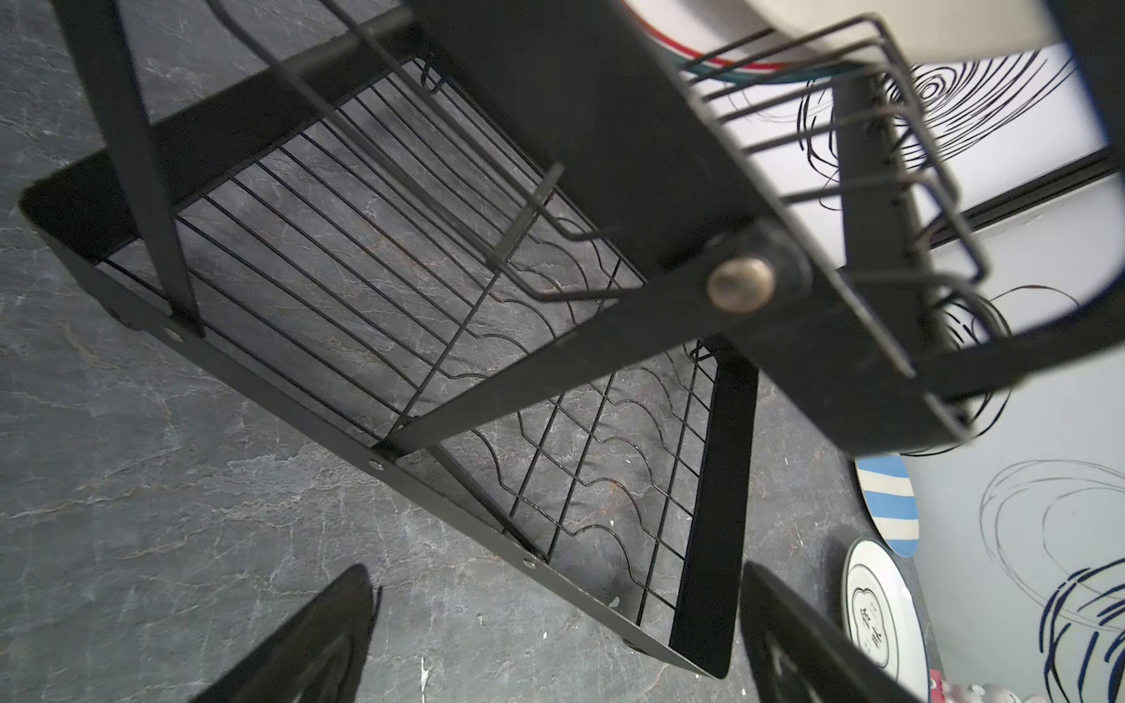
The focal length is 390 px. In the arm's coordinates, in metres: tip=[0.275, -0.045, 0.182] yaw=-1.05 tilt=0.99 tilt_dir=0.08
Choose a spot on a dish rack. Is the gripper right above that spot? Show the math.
Dish rack: pixel (384, 269)
Going straight down, the gripper lands at: (389, 554)
Gap right in the image ~ -0.030 m
Gap up in the image ~ 0.171 m
Image right, in the arm's axes = (cos(yaw), sin(yaw)) = (cos(-1.05), sin(-1.05)) = (0.498, -0.867)
Image up, in the arm's axes = (-sin(yaw), cos(yaw)) = (0.867, 0.498)
Move = gap right * image right + gap up * image up = -0.030 * (0.498, -0.867) + 0.171 * (0.867, 0.498) = (0.133, 0.111) m
Target = tip + move = (0.275, -0.045) + (0.133, 0.111) = (0.408, 0.066) m
Distance to move = sqrt(0.133**2 + 0.111**2) = 0.173 m
Lined up (within 0.02 m)? 0.173 >= 0.02, so no
